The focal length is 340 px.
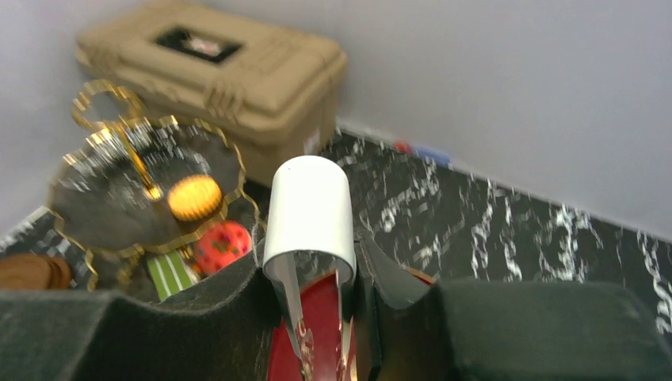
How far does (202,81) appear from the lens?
1.686 ft

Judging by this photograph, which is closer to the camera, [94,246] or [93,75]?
[94,246]

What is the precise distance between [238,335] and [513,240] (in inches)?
23.98

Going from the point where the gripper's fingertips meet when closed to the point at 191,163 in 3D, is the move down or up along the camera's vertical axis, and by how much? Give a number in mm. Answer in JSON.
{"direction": "up", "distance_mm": 50}

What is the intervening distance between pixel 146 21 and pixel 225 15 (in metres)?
0.14

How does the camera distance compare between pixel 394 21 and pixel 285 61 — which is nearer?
pixel 285 61

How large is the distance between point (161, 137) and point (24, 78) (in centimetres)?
41.4

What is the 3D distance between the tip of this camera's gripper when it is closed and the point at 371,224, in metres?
0.47

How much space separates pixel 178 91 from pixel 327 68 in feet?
0.79

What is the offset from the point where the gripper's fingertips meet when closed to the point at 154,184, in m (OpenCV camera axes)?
(-0.176, -0.027, 0.195)

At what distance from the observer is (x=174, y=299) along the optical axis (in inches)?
2.93

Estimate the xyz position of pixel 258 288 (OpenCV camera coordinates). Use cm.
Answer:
(-2.2, 2.7, 9.8)

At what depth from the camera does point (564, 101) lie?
54.3cm

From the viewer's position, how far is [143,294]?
0.39 meters

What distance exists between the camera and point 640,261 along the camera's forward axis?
0.56 meters

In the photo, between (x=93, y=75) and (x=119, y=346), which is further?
(x=93, y=75)

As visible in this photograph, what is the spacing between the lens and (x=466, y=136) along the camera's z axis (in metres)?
0.66

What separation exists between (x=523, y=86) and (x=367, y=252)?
572 millimetres

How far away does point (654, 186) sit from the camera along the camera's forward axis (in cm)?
55.7

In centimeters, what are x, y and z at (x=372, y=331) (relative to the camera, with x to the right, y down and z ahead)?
(0.9, 3.5, 8.7)

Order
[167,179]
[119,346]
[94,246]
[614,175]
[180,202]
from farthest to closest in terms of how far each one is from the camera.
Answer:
1. [614,175]
2. [167,179]
3. [180,202]
4. [94,246]
5. [119,346]

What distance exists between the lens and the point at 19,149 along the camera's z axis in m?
0.60

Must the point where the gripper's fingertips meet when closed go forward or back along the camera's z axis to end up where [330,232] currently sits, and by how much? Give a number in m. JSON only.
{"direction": "back", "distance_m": 0.043}

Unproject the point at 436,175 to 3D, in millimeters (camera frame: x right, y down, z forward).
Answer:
(199, -36, 685)

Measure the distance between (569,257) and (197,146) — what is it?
0.60 meters

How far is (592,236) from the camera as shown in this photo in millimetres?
595

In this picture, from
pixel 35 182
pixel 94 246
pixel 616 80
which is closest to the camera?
pixel 94 246
